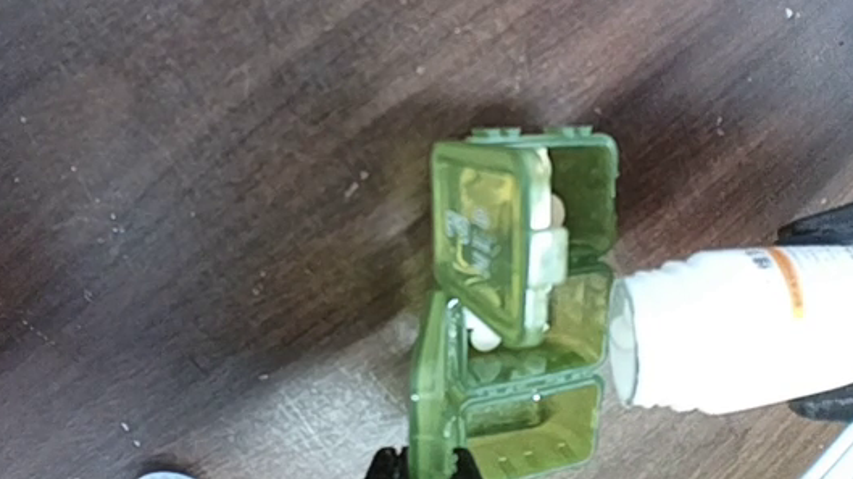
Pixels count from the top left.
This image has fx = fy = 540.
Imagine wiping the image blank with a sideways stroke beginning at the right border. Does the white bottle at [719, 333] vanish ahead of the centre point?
Yes.
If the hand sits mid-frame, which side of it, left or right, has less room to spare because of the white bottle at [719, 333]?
Right.
